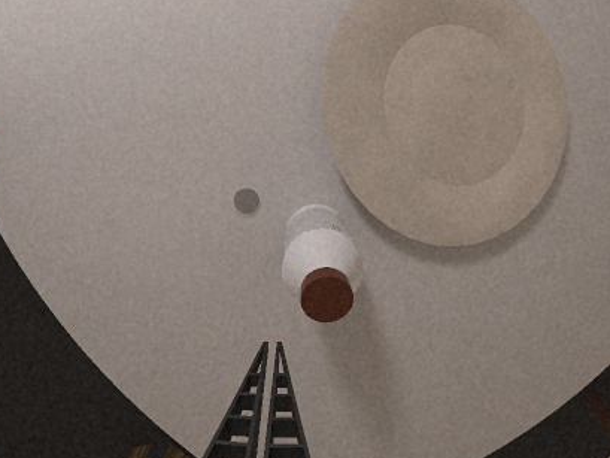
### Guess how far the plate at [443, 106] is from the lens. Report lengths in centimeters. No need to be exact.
About 27 cm

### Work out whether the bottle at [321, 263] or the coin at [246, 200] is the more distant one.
The coin

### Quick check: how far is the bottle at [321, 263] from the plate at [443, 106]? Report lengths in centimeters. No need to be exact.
About 19 cm

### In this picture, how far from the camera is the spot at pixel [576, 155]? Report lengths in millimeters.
About 288 mm

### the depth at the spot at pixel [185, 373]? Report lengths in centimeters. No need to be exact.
About 35 cm

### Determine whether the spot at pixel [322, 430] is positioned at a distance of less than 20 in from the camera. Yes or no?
Yes

